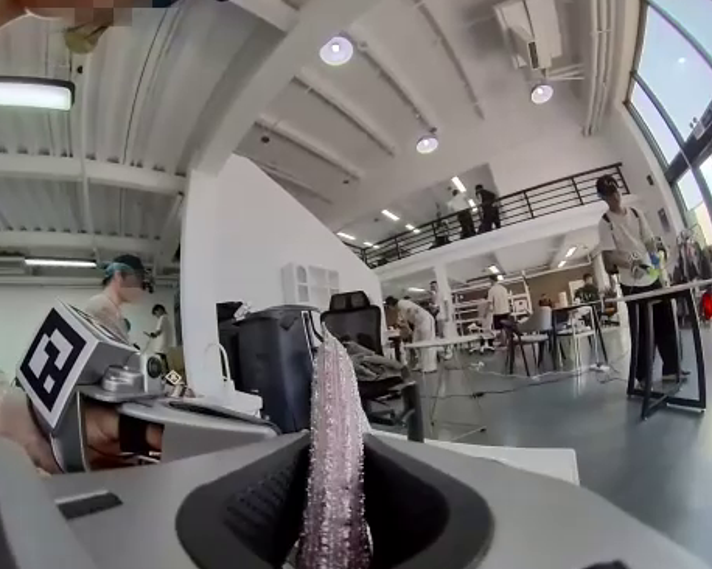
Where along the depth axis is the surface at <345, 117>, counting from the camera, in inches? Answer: 194.7 in.
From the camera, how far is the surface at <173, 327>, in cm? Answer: 297.7 cm.
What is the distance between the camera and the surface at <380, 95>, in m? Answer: 4.619 m.
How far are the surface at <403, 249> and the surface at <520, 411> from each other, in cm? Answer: 551.1 cm.
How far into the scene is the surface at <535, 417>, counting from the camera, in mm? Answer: 1305 mm.
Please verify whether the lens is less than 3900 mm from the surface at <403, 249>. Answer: No.
